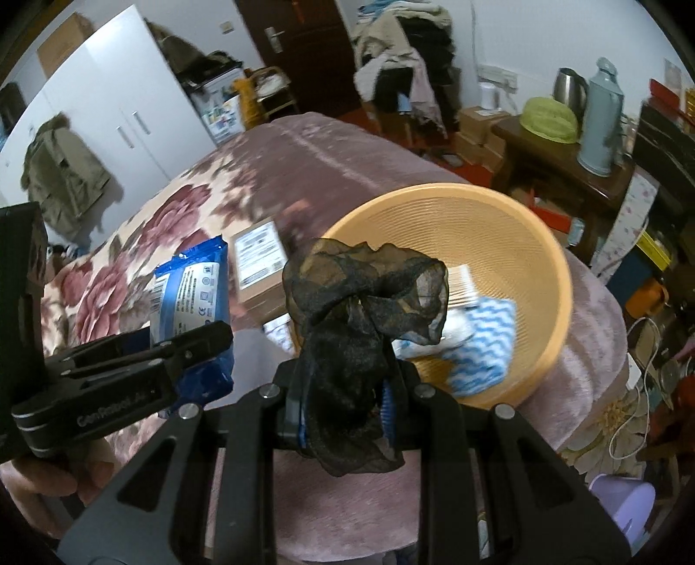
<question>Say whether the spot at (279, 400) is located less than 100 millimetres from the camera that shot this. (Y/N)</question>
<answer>Y</answer>
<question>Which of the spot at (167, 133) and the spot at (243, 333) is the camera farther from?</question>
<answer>the spot at (167, 133)</answer>
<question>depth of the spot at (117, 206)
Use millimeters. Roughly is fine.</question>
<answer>1282 millimetres</answer>
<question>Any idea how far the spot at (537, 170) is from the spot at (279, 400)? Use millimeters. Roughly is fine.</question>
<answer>1273 millimetres</answer>
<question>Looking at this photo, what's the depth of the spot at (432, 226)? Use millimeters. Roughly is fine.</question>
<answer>326 millimetres</answer>
